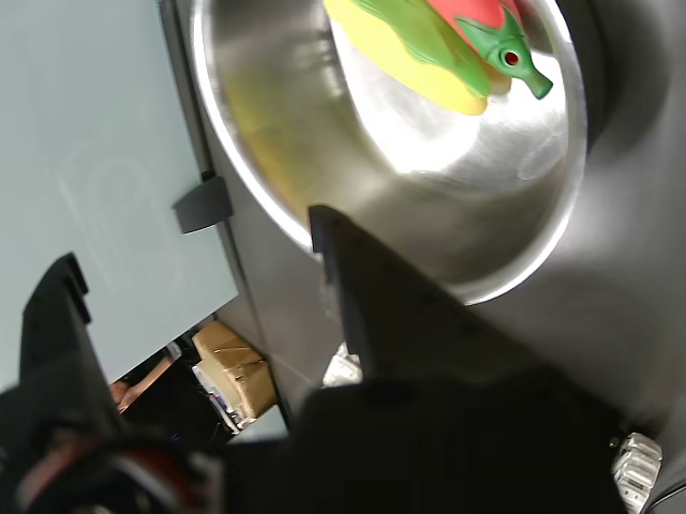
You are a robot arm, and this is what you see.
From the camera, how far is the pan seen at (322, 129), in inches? 11.5 inches
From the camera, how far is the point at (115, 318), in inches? 19.1 inches
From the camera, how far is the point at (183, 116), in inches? 18.7 inches
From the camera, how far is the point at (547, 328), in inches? 11.8 inches
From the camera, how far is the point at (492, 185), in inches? 10.2 inches
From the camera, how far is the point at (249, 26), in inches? 9.5 inches
